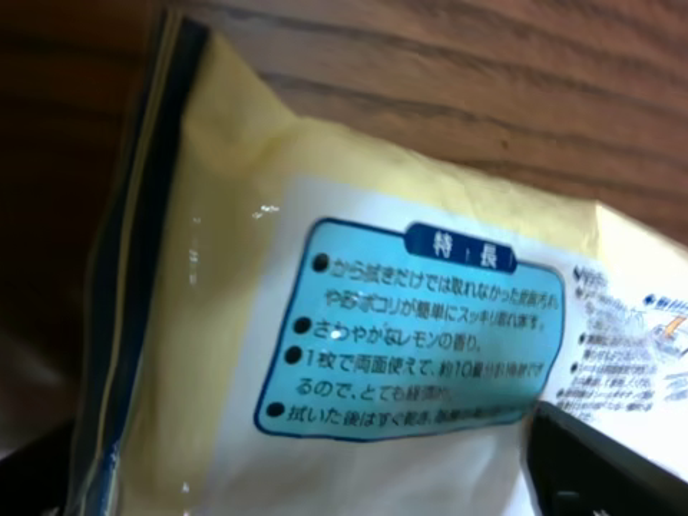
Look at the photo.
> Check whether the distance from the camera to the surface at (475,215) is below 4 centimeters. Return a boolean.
False
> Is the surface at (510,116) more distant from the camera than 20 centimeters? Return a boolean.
False
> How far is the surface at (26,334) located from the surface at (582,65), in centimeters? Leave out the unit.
13.4
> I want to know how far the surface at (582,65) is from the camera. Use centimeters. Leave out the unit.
11.3
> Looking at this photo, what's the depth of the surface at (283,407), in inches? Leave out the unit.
2.8
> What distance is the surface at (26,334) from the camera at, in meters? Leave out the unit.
0.082
